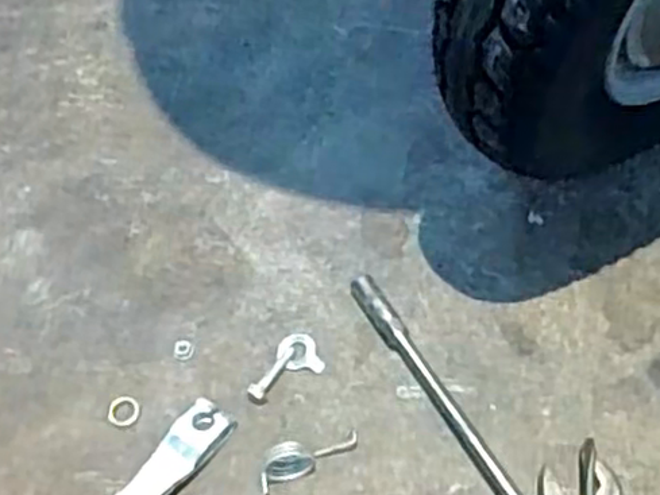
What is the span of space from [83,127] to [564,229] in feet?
1.205

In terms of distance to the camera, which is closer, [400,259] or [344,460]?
[344,460]

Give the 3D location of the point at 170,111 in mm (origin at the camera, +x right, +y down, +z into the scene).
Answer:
(-124, -106, 669)

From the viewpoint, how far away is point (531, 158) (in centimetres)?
45.2

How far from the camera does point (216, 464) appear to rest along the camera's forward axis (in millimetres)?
497

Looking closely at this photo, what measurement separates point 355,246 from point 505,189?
0.116 meters

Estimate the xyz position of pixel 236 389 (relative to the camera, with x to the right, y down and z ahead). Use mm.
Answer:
(-57, 86, 525)

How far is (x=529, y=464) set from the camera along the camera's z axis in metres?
0.484

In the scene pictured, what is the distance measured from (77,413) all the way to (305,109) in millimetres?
282

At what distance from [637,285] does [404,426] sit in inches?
6.94

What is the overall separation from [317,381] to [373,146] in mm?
194

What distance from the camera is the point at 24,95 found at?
684 mm

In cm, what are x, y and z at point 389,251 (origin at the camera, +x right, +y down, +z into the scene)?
(4.0, 0.3, 57.5)

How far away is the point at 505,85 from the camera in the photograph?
391 mm

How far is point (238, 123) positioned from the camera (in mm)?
656

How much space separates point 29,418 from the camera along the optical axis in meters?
0.523

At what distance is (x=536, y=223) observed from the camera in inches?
23.10

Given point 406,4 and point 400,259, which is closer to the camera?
point 400,259

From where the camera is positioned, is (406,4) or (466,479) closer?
(466,479)

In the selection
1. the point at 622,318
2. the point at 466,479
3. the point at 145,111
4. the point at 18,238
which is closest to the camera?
the point at 466,479

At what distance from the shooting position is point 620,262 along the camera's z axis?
55.8 centimetres

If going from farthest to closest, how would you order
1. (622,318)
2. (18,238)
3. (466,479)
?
(18,238) → (622,318) → (466,479)

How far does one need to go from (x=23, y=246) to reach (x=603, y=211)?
1.318 feet
